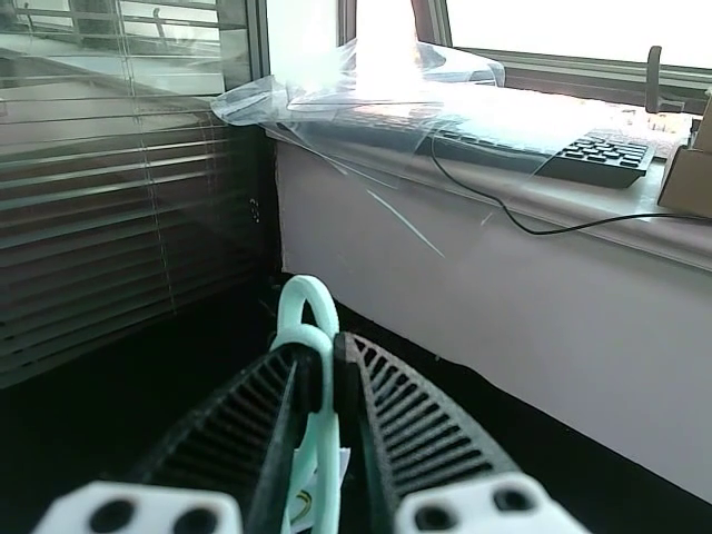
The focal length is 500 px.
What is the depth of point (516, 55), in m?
0.867
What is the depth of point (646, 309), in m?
0.459
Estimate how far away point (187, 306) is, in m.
0.789
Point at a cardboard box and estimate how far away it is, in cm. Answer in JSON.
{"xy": [685, 194], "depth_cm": 40.4}
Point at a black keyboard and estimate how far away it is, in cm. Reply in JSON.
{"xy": [594, 160], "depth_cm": 47.5}
